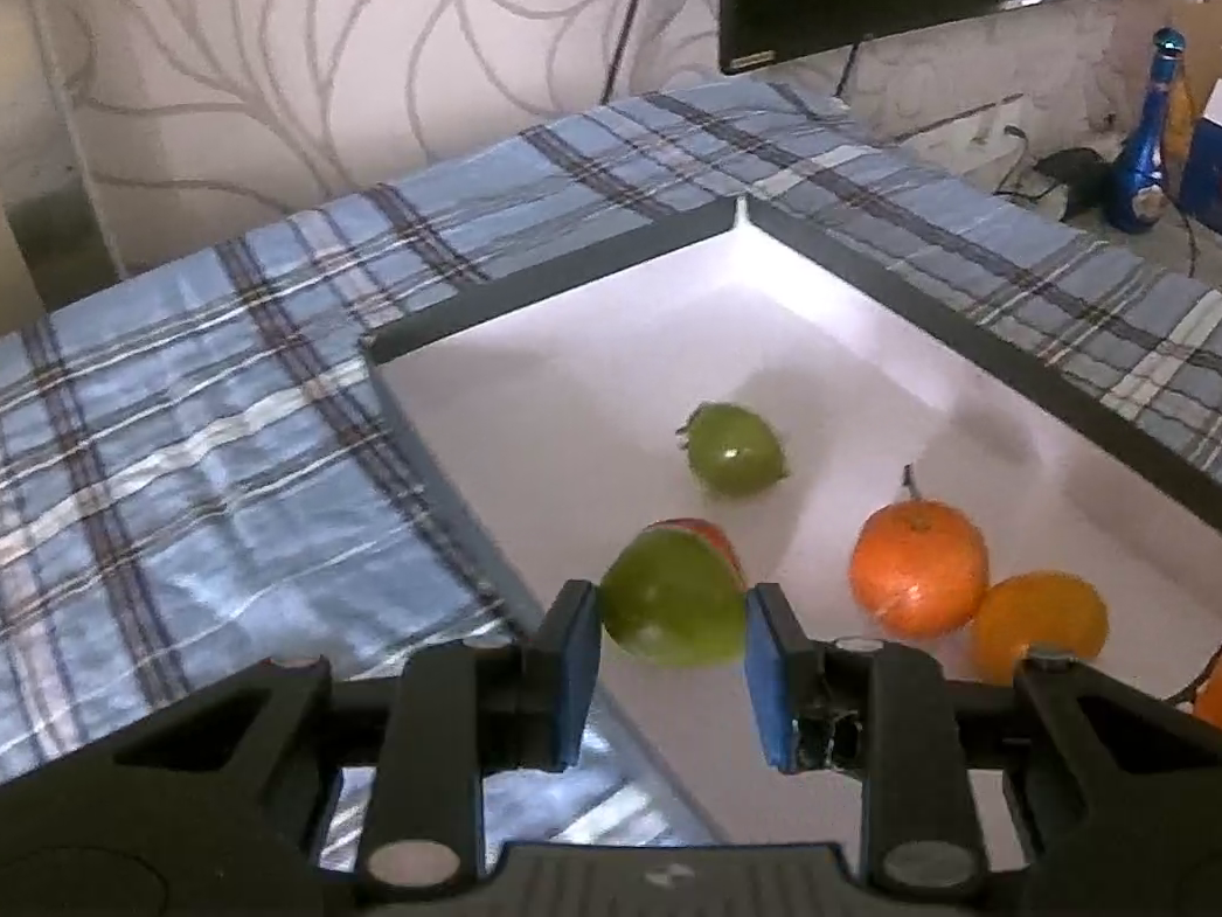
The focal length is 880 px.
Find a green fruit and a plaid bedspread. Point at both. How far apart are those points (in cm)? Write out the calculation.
Green fruit: at (736, 454), depth ≈ 27.0 cm
Plaid bedspread: at (152, 492), depth ≈ 28.9 cm
Gap in the image plane ≈ 21.8 cm
Depth gap = 28.9 - 27.0 = 1.9 cm
Total distance = √(gap in the image plane² + depth gap²) = √(21.8² + 1.9²) = 21.9 cm
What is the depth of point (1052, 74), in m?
1.118
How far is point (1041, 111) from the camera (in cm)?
114.3
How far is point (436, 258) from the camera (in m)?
0.406
